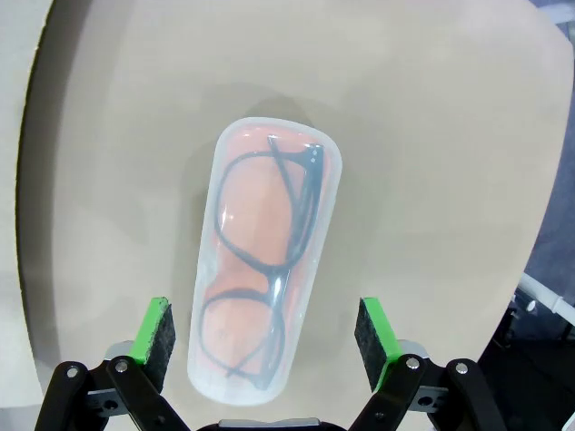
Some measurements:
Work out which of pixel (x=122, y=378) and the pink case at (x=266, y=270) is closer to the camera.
Pixel (x=122, y=378).
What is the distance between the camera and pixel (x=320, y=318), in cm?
About 19.8 centimeters.
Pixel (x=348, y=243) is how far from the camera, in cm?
About 18.7 centimeters.
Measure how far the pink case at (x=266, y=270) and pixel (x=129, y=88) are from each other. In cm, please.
About 12.7 centimeters.
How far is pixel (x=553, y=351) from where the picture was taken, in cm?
About 118.0 centimeters.
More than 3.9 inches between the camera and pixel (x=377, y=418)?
Nope.
